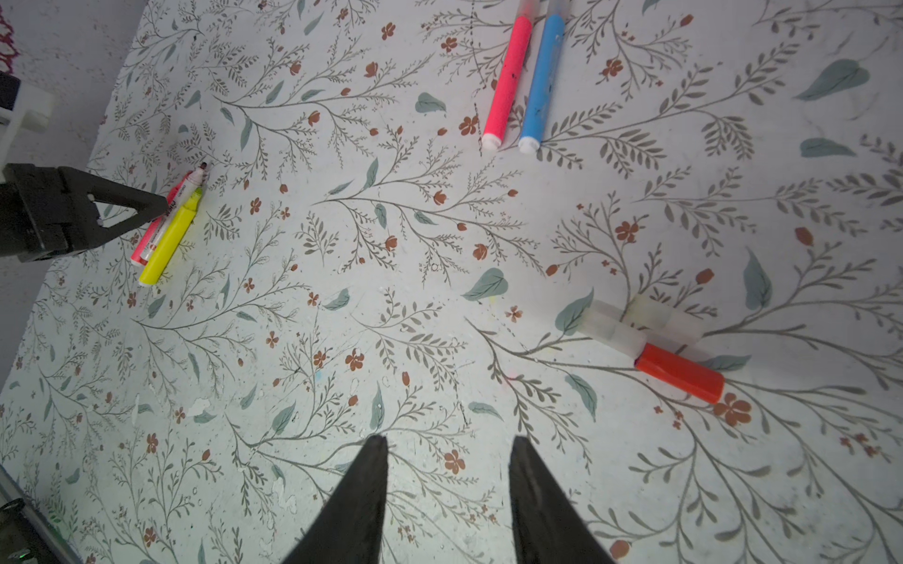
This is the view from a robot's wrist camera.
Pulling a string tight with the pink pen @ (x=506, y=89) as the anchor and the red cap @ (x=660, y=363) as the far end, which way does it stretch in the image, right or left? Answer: Right.
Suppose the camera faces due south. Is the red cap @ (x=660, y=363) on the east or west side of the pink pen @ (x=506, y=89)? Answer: West.
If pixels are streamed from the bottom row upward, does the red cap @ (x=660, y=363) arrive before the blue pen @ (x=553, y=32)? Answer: Yes.
